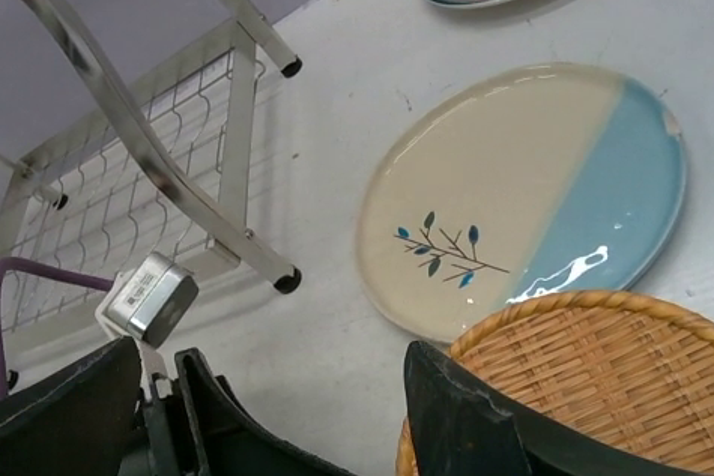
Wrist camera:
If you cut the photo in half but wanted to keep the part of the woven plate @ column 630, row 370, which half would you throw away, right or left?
left
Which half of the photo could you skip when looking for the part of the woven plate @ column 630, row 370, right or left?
left
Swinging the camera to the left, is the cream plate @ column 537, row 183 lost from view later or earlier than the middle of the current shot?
earlier
